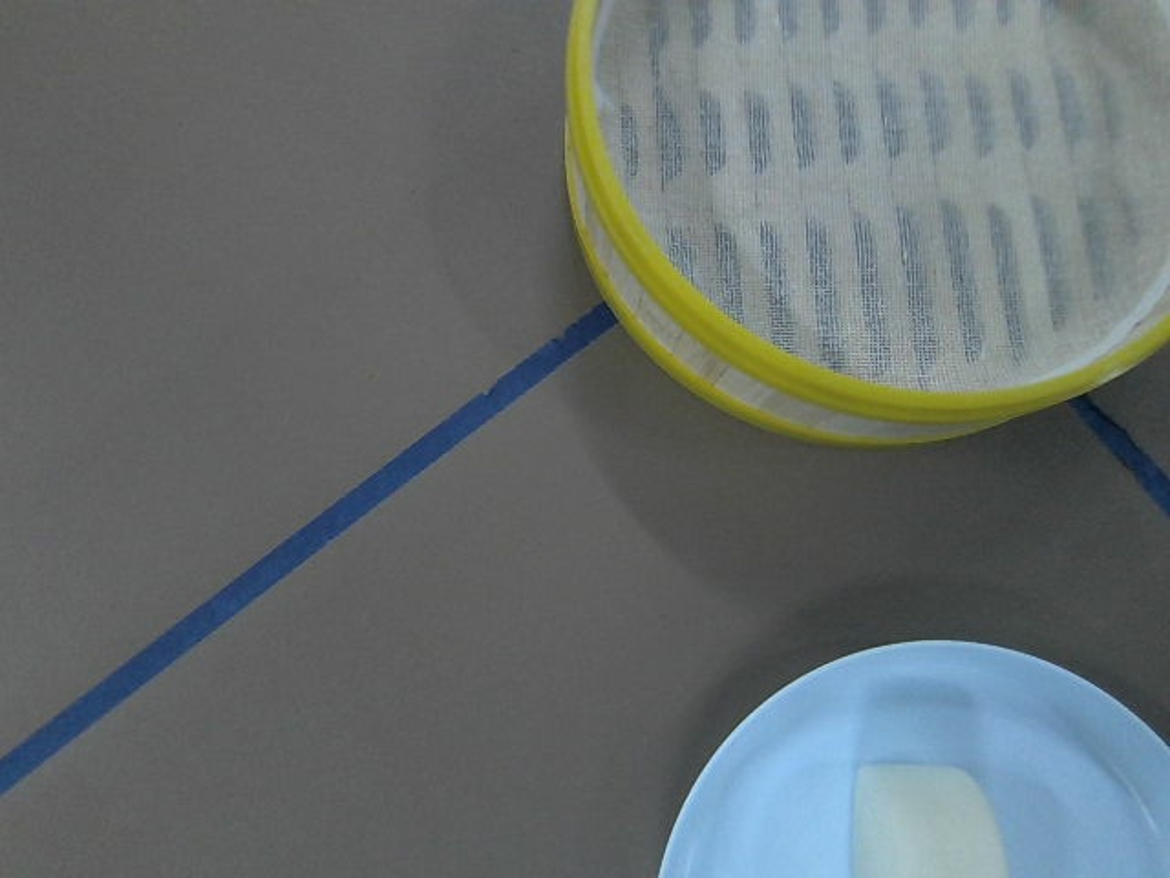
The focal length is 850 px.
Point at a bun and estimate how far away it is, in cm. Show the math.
Pixel: (929, 824)
Edge pixels: (854, 821), (995, 821)
Size in pixels = 995 - 854 = 141 px
Physical size ≈ 4.2 cm
Distance from the camera = focal length * physical size / size in pixels = 850 * 4.2 / 141 = 25.3 cm
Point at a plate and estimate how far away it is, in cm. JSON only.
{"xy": [787, 805], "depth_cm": 27.7}
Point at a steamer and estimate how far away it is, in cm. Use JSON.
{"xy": [878, 203], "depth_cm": 28.7}
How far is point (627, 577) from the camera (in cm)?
29.3
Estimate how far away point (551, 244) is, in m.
0.31
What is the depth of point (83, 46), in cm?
32.0
